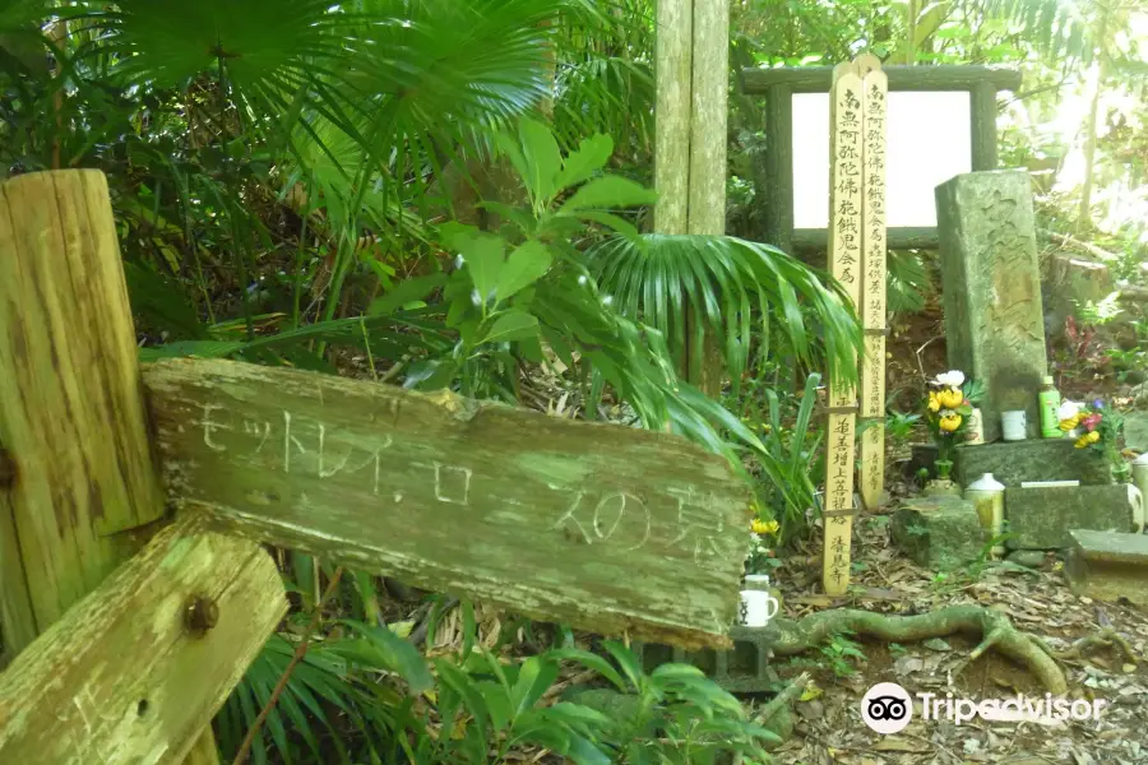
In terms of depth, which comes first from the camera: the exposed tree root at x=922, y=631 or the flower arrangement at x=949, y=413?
The exposed tree root is closer.
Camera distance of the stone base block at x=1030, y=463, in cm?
About 443.5 cm from the camera.
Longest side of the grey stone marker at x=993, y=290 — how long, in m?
I'd say 0.891 m.
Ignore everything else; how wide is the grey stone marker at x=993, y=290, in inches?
Around 12.8 in across.
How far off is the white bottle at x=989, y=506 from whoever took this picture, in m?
Maybe 4.254 m.
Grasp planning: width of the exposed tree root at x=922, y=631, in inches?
Around 2.7 in, I'd say.
